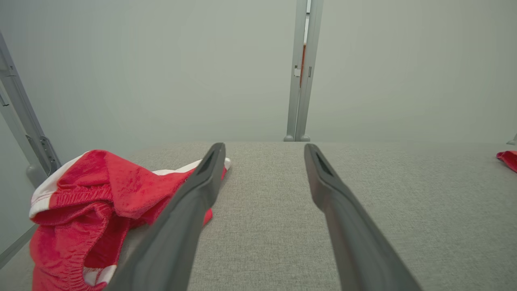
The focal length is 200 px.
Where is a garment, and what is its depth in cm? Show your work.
Location: (103, 196)
Endpoints: (51, 175), (127, 233)
Apparent span = sqrt((127 - 51)^2 + (233 - 175)^2) = 96 px
True span: about 10.3 cm
Distance = focal length * true span / apparent span = 200 * 10.3 / 96 = 21.5 cm
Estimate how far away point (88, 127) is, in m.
0.760
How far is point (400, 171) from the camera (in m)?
0.354
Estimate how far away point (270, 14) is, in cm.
60.7
